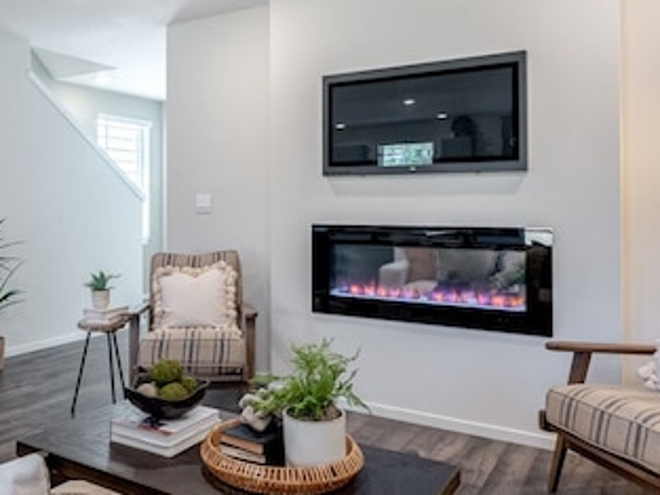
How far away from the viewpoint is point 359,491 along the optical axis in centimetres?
178

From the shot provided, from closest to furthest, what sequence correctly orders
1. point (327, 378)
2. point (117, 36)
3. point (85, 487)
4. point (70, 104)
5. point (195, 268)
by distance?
1. point (327, 378)
2. point (85, 487)
3. point (195, 268)
4. point (117, 36)
5. point (70, 104)

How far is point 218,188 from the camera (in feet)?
14.1

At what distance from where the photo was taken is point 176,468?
1823mm

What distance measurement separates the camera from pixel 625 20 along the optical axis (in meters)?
3.39

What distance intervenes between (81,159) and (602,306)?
13.2 ft

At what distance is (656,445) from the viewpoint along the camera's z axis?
2.32 metres

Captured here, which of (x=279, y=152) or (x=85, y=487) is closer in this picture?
(x=85, y=487)

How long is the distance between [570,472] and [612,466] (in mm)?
641

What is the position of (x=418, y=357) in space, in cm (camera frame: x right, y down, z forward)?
(44, 58, 366)

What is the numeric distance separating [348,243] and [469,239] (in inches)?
25.8

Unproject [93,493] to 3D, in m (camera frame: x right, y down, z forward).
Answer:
(-0.93, 0.97, 2.42)

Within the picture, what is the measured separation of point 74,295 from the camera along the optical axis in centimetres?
527

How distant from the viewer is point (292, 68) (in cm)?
387

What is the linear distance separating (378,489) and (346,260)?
208cm

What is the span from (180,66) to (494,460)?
3.11m

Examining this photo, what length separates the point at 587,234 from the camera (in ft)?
10.8

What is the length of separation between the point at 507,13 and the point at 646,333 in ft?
5.53

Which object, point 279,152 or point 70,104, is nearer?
point 279,152

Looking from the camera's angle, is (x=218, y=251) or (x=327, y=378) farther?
(x=218, y=251)

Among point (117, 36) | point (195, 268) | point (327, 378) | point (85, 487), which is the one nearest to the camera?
point (327, 378)

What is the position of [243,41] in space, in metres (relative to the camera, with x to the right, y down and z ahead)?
(-0.58, -1.38, 4.17)

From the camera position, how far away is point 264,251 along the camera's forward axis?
4186 millimetres
